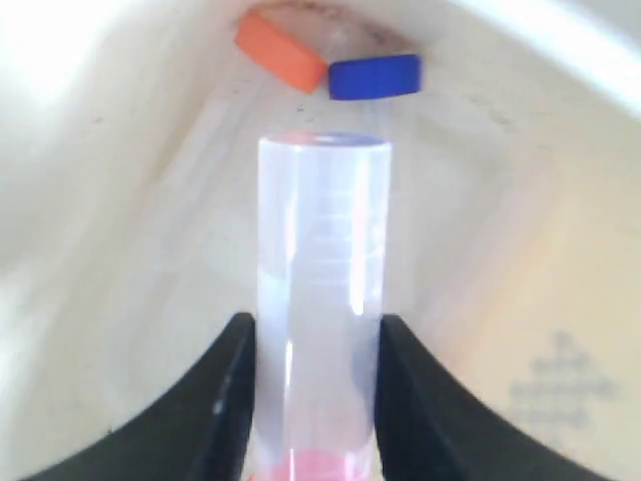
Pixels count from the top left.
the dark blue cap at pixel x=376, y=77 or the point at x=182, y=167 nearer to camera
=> the dark blue cap at pixel x=376, y=77
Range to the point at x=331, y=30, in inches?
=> ~7.4 in
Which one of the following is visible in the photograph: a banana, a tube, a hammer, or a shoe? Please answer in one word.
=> Tube
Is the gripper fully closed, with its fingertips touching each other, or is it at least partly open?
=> The gripper is partly open, with its fingertips held apart.
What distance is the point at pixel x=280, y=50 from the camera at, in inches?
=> ~6.6 in
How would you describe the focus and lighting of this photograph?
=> The image is blurry and brightly lit, with some pale areas appearing washed out.
